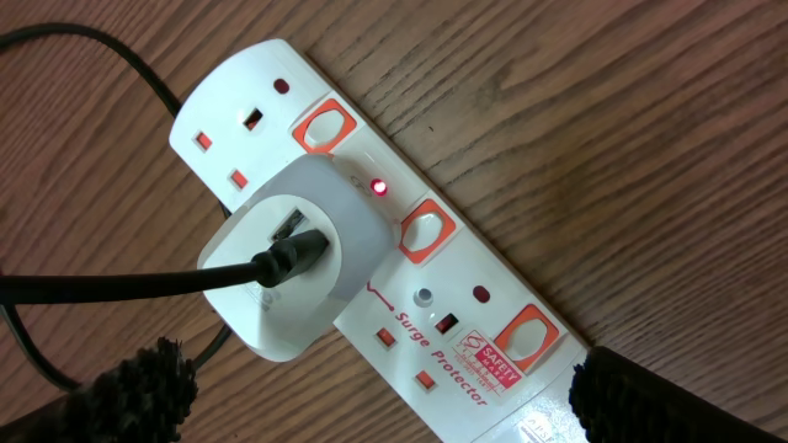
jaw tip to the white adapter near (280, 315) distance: 1.8in
